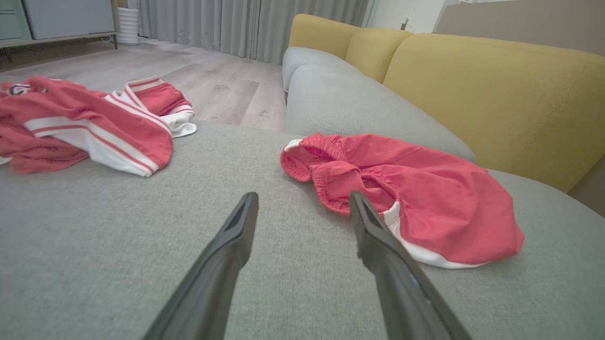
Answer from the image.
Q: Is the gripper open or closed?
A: The gripper is open.
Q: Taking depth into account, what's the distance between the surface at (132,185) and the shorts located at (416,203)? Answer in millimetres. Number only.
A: 295
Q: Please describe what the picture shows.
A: The picture shows two dark gripper fingers above a grey sofa with yellow backrests, on which red and white garments are lying, with a light wooden floor and grey curtains in the background.
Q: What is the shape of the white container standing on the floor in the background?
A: The white container is roughly cylindrical.
